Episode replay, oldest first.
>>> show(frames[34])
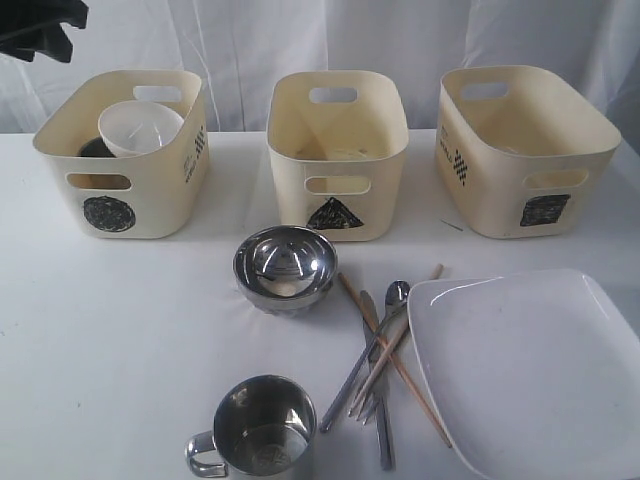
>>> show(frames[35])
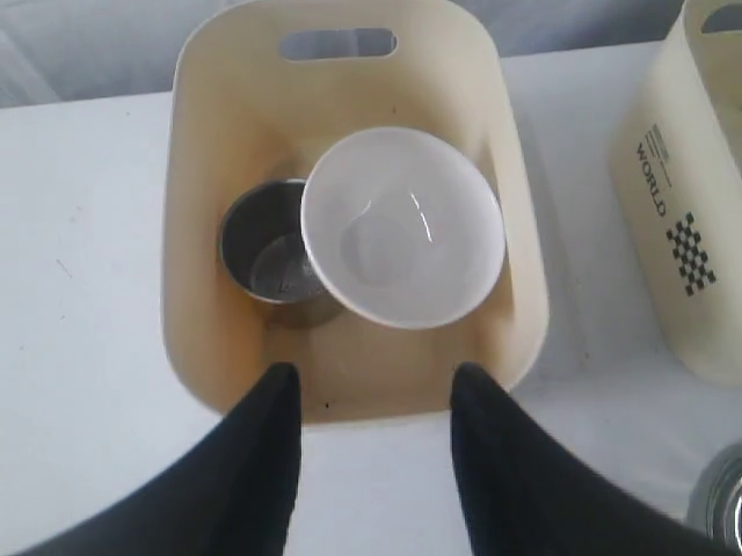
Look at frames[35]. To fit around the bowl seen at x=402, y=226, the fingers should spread 4.3 inches.
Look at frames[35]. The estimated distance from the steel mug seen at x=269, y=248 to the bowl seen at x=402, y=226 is 5.1 inches.
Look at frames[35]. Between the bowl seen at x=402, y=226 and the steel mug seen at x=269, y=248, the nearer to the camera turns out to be the bowl.
